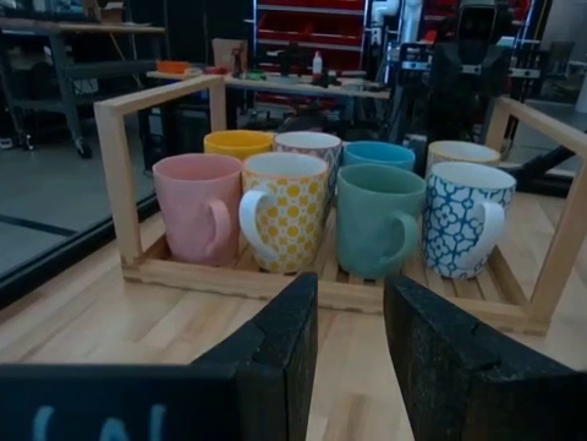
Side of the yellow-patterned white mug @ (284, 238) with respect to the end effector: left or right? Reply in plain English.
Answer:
To line up with the yellow-patterned white mug @ (284, 238), the gripper must shift left.
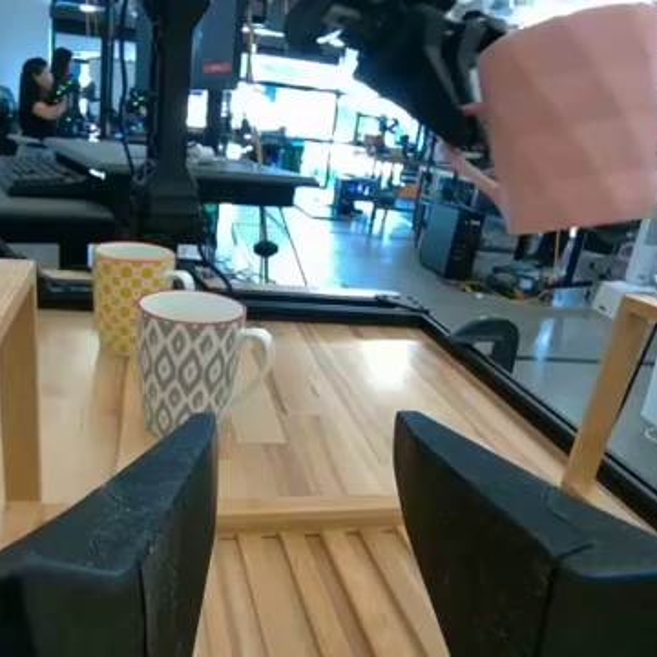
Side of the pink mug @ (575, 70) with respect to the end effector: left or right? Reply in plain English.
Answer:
To line up with the pink mug @ (575, 70), the gripper must shift right.
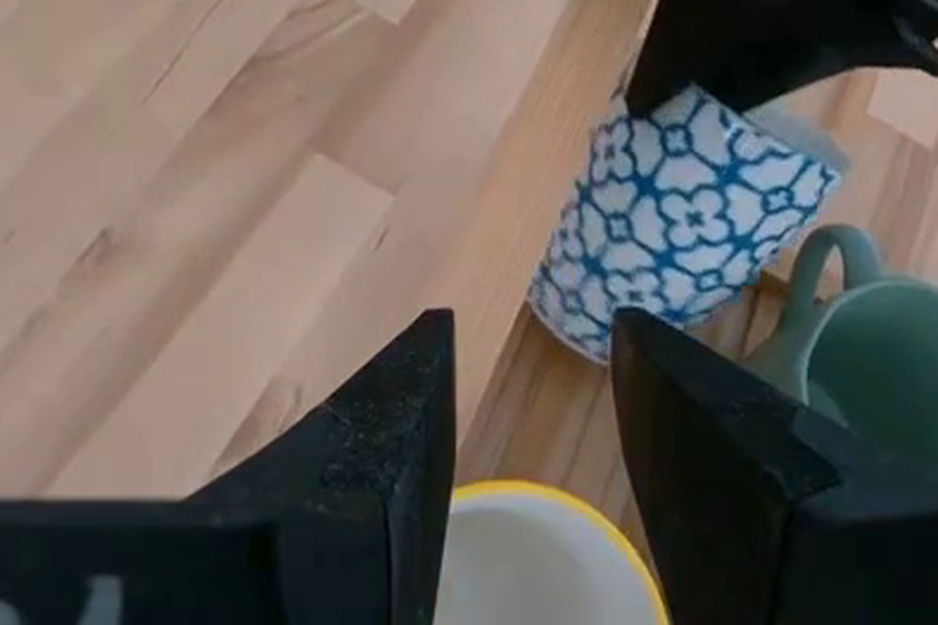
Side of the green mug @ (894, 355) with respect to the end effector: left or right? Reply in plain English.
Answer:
To line up with the green mug @ (894, 355), the gripper must shift right.
